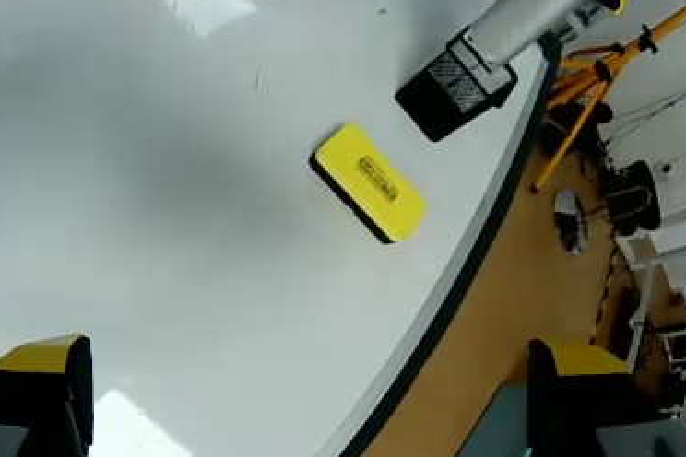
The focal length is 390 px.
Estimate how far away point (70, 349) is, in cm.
7.2
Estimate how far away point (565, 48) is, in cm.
184.0
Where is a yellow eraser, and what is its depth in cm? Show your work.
Position in the image: (347, 159)
Edge pixels: (328, 138), (412, 230)
Apparent size = sqrt((412 - 328)^2 + (230 - 138)^2) = 125 px
Physical size: about 10.9 cm
Depth = focal length * physical size / apparent size = 390 * 10.9 / 125 = 34.0 cm
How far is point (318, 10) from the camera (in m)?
0.419
